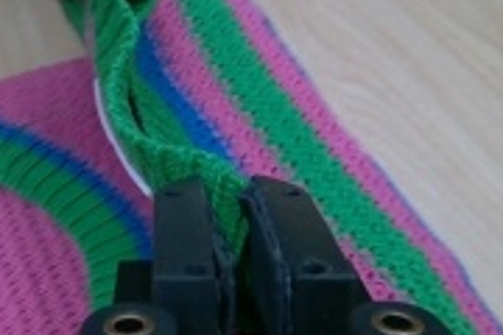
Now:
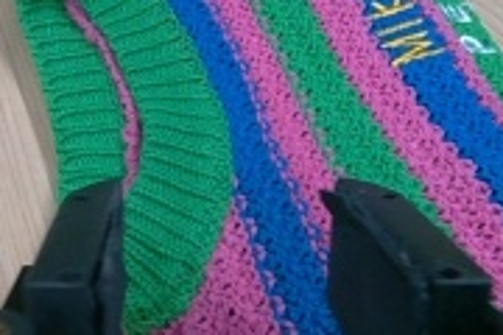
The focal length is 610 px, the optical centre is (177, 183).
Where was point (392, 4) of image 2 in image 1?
moved
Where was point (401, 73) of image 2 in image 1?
moved
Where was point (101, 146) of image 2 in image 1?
out of view
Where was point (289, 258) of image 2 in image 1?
out of view
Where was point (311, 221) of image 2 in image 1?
out of view
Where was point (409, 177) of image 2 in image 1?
out of view
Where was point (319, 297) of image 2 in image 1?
out of view
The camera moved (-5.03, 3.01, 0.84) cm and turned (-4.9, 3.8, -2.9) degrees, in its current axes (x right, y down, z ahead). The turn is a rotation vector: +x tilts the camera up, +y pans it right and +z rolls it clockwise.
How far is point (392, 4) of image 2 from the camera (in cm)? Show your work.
In image 1: it moved, so can't triangulate
Depth ~ 17.3 cm
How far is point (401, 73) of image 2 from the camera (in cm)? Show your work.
In image 1: it moved, so can't triangulate
Depth ~ 16.2 cm
